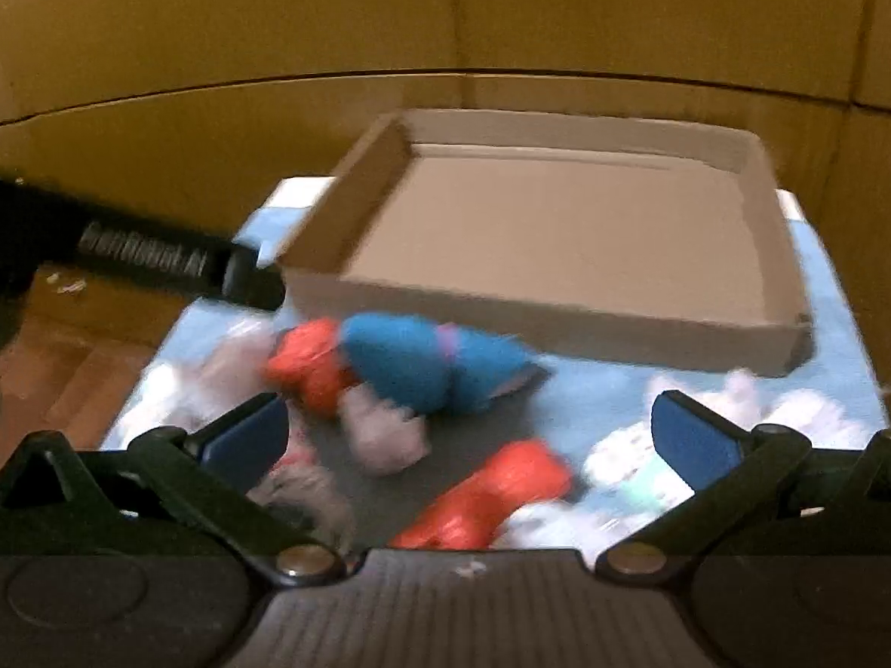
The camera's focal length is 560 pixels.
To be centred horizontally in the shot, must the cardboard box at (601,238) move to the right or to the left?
left
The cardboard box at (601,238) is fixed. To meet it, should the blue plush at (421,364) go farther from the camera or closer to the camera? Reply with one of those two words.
farther
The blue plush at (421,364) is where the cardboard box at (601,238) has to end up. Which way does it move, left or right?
left
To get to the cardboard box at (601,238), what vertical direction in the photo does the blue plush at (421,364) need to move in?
up
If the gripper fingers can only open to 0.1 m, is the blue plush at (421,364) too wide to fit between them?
no
